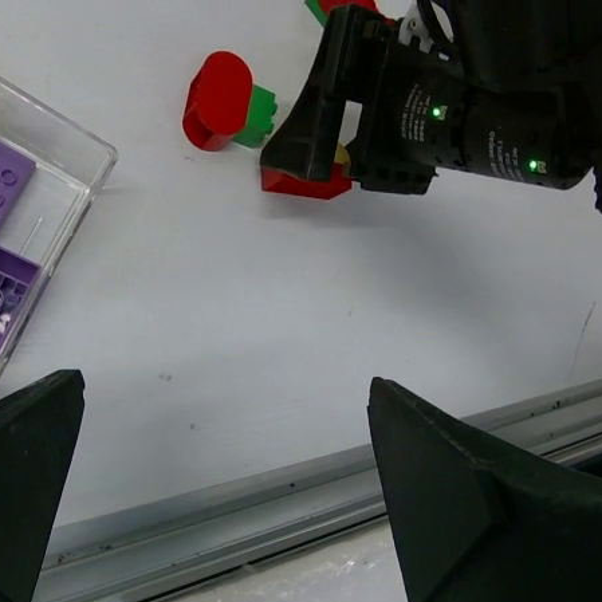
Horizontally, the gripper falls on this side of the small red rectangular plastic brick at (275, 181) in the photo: left
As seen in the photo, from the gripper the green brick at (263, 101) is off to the right.
